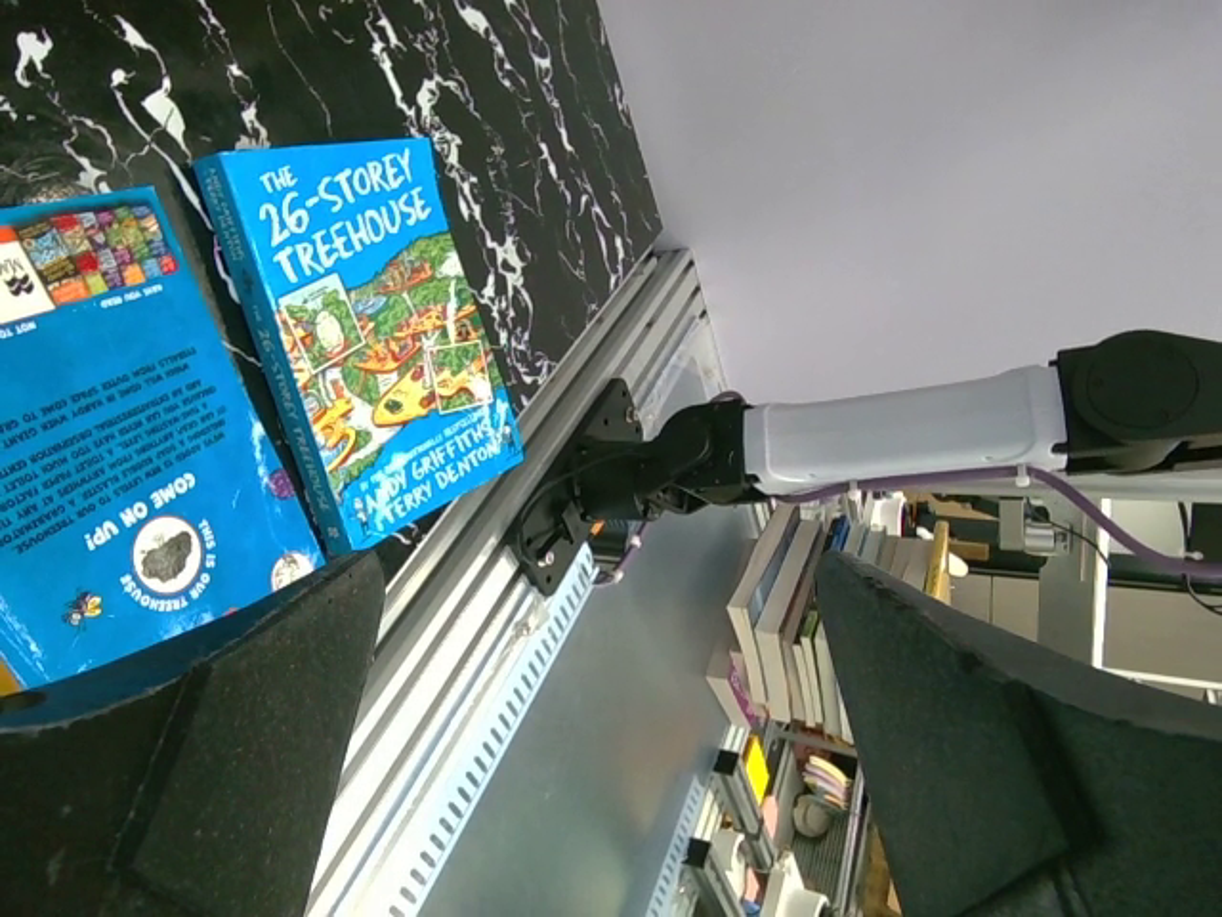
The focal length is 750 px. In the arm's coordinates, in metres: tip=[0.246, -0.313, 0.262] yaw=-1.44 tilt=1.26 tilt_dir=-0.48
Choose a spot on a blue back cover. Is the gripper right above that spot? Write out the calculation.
Blue back cover: at (149, 511)
Where the gripper would land: (78, 526)
Gap right in the image ~ 0.027 m
Gap up in the image ~ 0.005 m
Image right, in the arm's axes = (cos(yaw), sin(yaw)) = (cos(-1.44), sin(-1.44)) = (0.130, -0.991)
Image up, in the arm's axes = (-sin(yaw), cos(yaw)) = (0.991, 0.130)
Move = gap right * image right + gap up * image up = 0.027 * (0.130, -0.991) + 0.005 * (0.991, 0.130) = (0.008, -0.026) m
Goal = tip + move = (0.246, -0.313) + (0.008, -0.026) = (0.254, -0.339) m
Length of the move = sqrt(0.008**2 + (-0.026)**2) = 0.027 m
Lined up (within 0.02 m)? 0.027 >= 0.02, so no
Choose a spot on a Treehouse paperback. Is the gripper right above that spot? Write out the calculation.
Treehouse paperback: at (358, 300)
Where the gripper would land: (78, 526)
Gap right in the image ~ 0.136 m
Gap up in the image ~ 0.111 m
Image right, in the arm's axes = (cos(yaw), sin(yaw)) = (cos(-1.44), sin(-1.44)) = (0.130, -0.991)
Image up, in the arm's axes = (-sin(yaw), cos(yaw)) = (0.991, 0.130)
Move = gap right * image right + gap up * image up = 0.136 * (0.130, -0.991) + 0.111 * (0.991, 0.130) = (0.128, -0.120) m
Goal = tip + move = (0.246, -0.313) + (0.128, -0.120) = (0.374, -0.433) m
Length of the move = sqrt(0.128**2 + (-0.120)**2) = 0.175 m
Lined up (within 0.02 m)? 0.175 >= 0.02, so no
